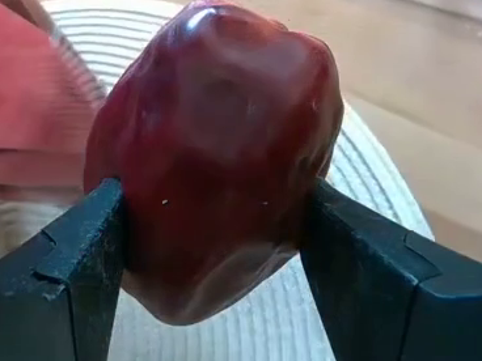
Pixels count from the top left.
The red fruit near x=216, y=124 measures 5.3 cm across.
